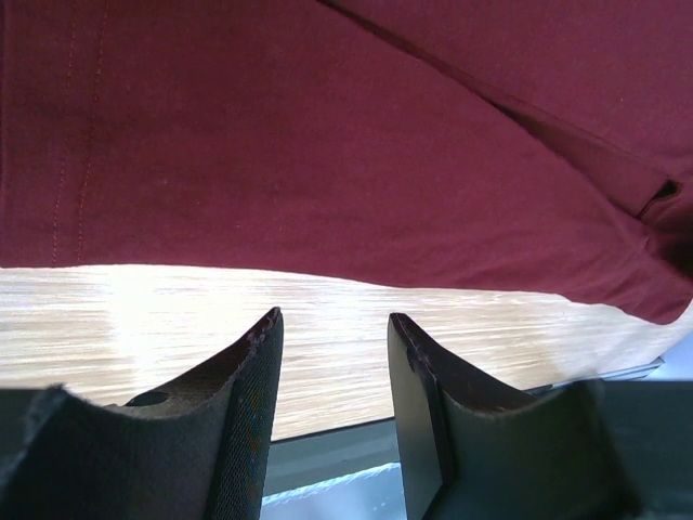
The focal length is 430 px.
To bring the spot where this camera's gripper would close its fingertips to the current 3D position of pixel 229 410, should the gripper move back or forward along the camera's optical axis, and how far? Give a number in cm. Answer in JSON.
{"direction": "back", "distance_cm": 7.7}

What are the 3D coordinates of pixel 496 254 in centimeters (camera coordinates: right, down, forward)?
(9.3, -0.5, 26.4)

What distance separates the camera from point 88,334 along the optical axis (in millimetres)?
188

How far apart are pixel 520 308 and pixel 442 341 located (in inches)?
2.94

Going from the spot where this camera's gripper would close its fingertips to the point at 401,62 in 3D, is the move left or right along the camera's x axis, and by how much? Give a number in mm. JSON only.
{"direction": "right", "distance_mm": 23}

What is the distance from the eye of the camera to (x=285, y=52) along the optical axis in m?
0.14

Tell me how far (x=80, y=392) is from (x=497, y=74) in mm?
246

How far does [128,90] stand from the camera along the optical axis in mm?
126

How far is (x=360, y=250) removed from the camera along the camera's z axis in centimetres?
21.2

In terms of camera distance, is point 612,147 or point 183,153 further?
point 612,147

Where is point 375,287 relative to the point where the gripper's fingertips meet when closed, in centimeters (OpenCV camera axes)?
(2.0, -0.3, 10.2)

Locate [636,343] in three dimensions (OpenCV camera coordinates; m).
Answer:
(0.413, 0.117, 0.602)

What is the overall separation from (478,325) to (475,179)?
0.17m

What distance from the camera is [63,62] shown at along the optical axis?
115 millimetres

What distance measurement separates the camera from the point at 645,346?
0.64 metres

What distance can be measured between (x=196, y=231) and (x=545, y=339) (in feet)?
1.26

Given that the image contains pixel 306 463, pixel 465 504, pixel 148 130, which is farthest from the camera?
pixel 306 463

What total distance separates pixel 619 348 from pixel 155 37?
66.2 centimetres

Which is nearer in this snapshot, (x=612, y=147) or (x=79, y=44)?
(x=79, y=44)

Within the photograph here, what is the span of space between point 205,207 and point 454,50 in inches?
4.34

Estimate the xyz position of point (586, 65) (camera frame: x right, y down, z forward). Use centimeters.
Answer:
(10.7, -8.8, 18.8)

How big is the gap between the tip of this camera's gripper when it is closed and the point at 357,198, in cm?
6.4

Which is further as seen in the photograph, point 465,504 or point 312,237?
point 312,237

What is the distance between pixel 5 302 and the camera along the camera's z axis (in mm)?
161

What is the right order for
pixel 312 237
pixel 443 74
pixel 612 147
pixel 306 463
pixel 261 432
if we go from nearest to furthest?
pixel 261 432
pixel 443 74
pixel 312 237
pixel 612 147
pixel 306 463

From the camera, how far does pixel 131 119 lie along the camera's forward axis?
0.13m

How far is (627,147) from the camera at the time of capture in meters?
0.24
